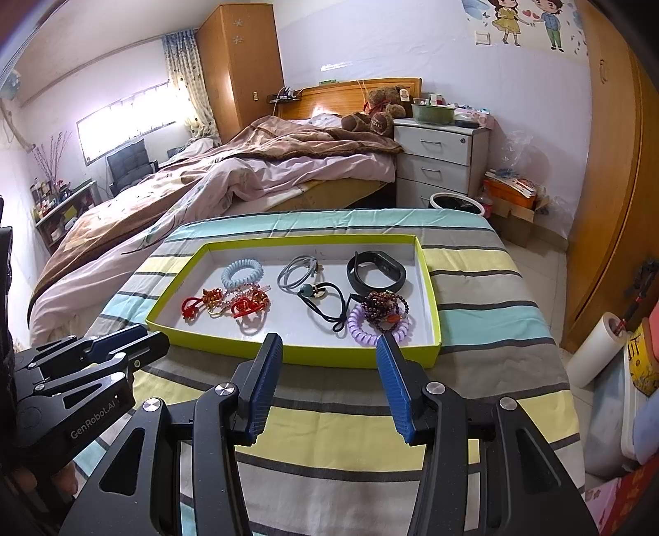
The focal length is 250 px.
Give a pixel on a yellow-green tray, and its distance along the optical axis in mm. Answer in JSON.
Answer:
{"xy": [198, 337], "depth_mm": 200}

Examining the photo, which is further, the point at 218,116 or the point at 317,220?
the point at 218,116

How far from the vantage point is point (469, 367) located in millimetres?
175

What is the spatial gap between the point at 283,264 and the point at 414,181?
1.07 meters

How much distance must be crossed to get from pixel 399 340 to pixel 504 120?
58.31 inches

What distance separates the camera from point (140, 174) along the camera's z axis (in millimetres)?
1845

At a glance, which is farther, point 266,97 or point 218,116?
point 218,116

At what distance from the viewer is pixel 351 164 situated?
976 mm

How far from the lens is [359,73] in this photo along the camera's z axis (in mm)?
1439

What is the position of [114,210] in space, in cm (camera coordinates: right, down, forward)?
(-119.4, -37.2, 101.2)

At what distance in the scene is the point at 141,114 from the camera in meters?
1.75

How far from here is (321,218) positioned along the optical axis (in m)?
0.40

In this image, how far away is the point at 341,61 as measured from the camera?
1472mm

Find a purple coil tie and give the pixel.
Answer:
(356,328)

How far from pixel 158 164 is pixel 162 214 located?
6.630ft

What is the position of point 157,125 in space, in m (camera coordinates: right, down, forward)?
(-1.870, -1.662, 1.957)

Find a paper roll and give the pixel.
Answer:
(597, 351)

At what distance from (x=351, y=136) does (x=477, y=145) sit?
0.64 metres

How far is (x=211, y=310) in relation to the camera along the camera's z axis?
263mm

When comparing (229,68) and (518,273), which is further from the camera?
(229,68)

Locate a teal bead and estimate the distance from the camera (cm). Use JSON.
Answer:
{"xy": [307, 291], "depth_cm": 25.1}
